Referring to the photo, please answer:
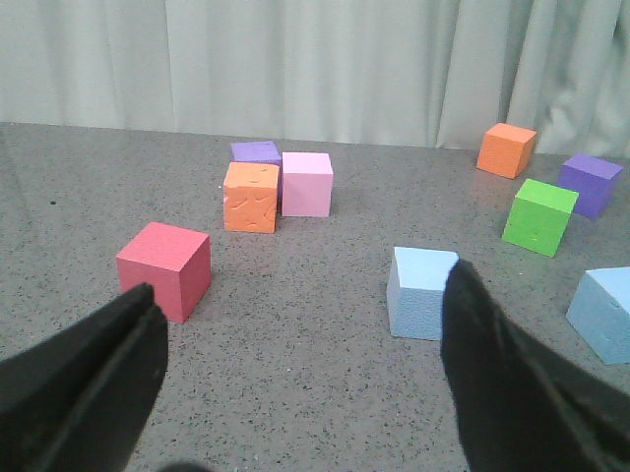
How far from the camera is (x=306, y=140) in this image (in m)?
0.823

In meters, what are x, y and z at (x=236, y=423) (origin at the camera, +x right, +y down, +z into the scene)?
(-0.058, 0.153, 0.356)

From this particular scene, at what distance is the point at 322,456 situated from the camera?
0.339 m

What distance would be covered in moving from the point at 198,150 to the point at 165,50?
15.8 cm

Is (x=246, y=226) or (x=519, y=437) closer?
(x=519, y=437)

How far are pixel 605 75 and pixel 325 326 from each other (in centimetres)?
65.6

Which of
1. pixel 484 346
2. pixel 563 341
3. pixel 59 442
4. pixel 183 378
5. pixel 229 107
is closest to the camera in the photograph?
pixel 59 442

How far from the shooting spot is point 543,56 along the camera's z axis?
2.438 ft

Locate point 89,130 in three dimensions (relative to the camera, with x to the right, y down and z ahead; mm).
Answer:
(-372, -138, 799)

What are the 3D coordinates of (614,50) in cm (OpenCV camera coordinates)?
(46.9, -25.7, 76.3)

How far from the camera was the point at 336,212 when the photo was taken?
623mm

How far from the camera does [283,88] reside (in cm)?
77.5

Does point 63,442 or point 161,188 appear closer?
point 63,442

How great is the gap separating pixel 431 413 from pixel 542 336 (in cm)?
15.1

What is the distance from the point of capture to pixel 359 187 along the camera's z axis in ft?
2.258

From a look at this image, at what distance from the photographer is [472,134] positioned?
81.3 centimetres

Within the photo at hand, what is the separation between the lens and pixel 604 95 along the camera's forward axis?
0.798 m

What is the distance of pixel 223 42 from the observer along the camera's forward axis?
736 millimetres

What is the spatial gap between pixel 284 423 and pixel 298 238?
0.801 feet

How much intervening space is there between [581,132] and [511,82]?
0.156 meters

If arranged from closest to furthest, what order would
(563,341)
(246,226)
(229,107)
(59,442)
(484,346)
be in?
(59,442) → (484,346) → (563,341) → (246,226) → (229,107)

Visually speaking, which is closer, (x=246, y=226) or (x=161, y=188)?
(x=246, y=226)

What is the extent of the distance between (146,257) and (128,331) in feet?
1.136
